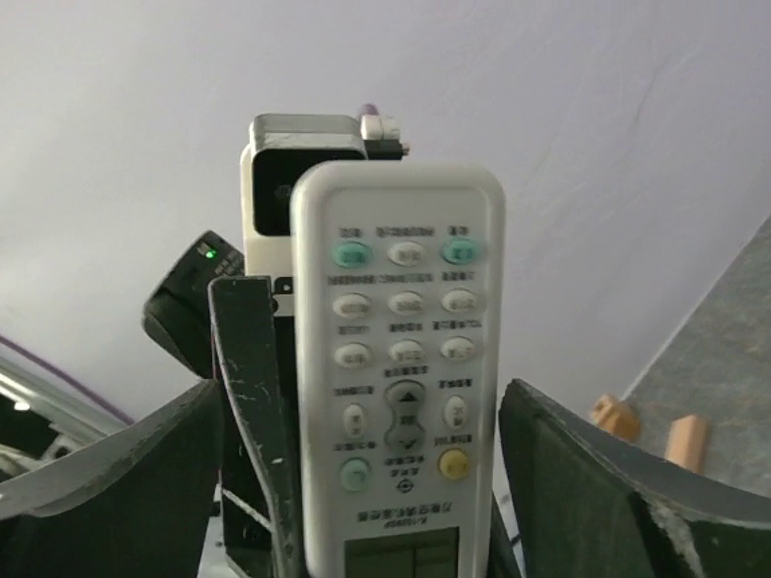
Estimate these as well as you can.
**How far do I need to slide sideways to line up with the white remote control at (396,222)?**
Roughly 0.3 inches to the right.

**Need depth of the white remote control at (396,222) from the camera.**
5.1 inches from the camera.

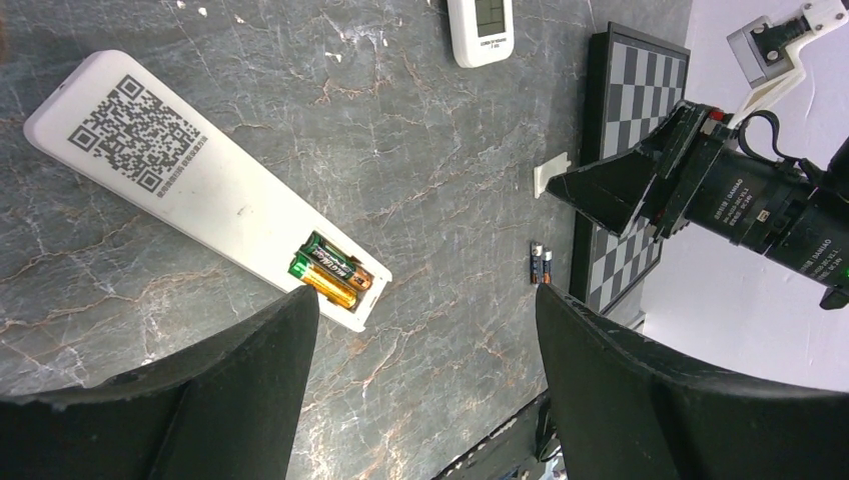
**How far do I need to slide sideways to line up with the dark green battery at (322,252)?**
Roughly 1.8 inches to the left.

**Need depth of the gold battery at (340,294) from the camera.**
8.0 inches from the camera.

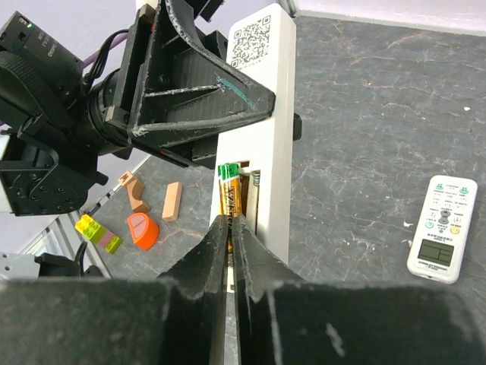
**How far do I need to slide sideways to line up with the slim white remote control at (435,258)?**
Roughly 8.7 inches to the right.

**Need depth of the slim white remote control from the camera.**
14.0 inches from the camera.

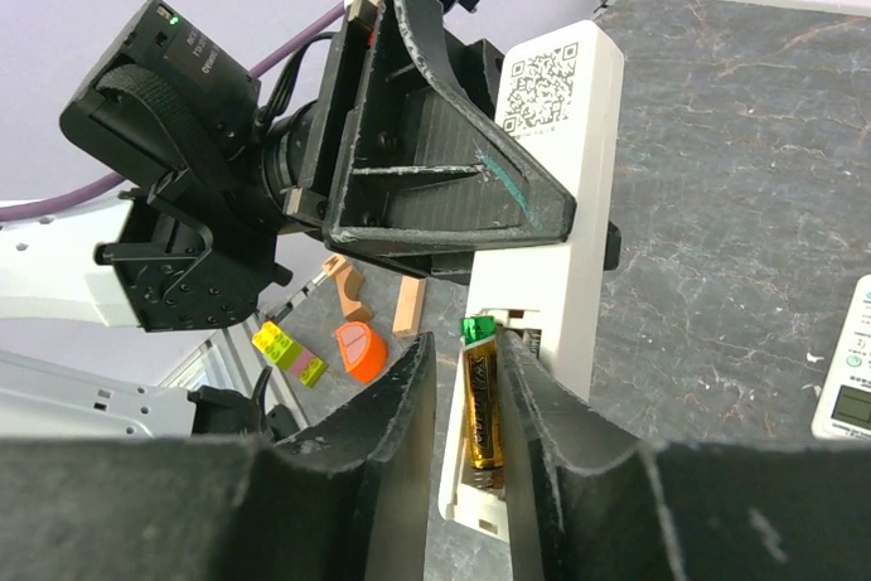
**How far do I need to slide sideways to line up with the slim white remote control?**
Roughly 10.1 inches to the right.

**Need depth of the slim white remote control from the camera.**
13.6 inches from the camera.

